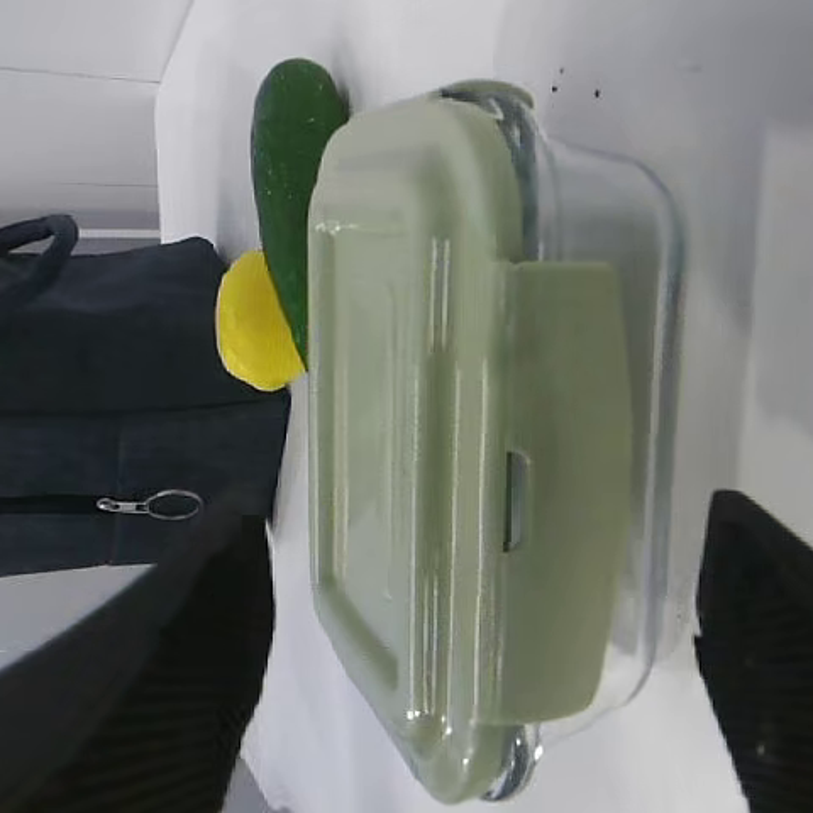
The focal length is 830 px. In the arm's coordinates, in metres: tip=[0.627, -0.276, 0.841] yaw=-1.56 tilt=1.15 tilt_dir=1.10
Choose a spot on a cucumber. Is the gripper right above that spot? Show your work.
Cucumber: pixel (302, 109)
Going straight down, the gripper lands at: (800, 513)
Offset right in the picture ≈ -0.227 m
Offset up in the picture ≈ 0.134 m
Picture right, in the arm's axes = (cos(yaw), sin(yaw)) = (cos(-1.56), sin(-1.56)) = (0.011, -1.000)
Picture up, in the arm's axes = (-sin(yaw), cos(yaw)) = (1.000, 0.011)
Move = offset right · picture right + offset up · picture up = -0.227 · (0.011, -1.000) + 0.134 · (1.000, 0.011) = (0.132, 0.228) m
Goal = tip + move = (0.627, -0.276) + (0.132, 0.228) = (0.759, -0.048) m
Distance to move = √(0.132² + 0.228²) = 0.263 m
Lined up (within 0.02 m)? 0.263 ≥ 0.02, so no
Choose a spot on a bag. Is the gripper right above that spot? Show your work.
Bag: pixel (99, 422)
Going straight down, the gripper lands at: (800, 513)
Offset right in the picture ≈ -0.372 m
Offset up in the picture ≈ 0.003 m
Picture right, in the arm's axes = (cos(yaw), sin(yaw)) = (cos(-1.56), sin(-1.56)) = (0.011, -1.000)
Picture up, in the arm's axes = (-sin(yaw), cos(yaw)) = (1.000, 0.011)
Move = offset right · picture right + offset up · picture up = -0.372 · (0.011, -1.000) + 0.003 · (1.000, 0.011) = (-0.001, 0.372) m
Goal = tip + move = (0.627, -0.276) + (-0.001, 0.372) = (0.626, 0.096) m
Distance to move = √((-0.001)² + 0.372²) = 0.372 m
Lined up (within 0.02 m)? 0.372 ≥ 0.02, so no
